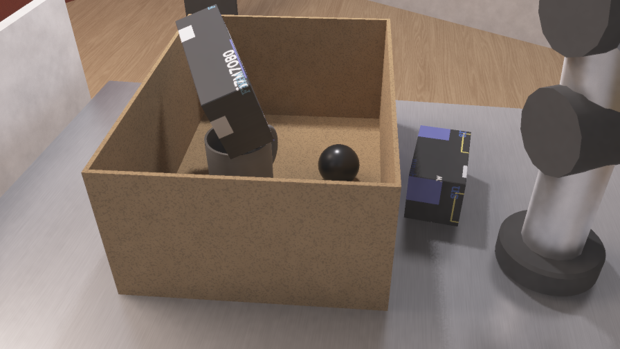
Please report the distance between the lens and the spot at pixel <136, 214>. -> I'd say 22.4 in.
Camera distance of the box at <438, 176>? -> Roughly 27.6 in.
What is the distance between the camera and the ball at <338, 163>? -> Depth: 29.8 in.
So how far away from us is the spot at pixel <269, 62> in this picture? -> It's roughly 35.2 in from the lens.
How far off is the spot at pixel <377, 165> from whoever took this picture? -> I'd estimate 32.8 in.
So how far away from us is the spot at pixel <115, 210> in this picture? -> Roughly 22.4 in.
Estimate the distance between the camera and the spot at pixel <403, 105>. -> Somewhere near 38.4 in.
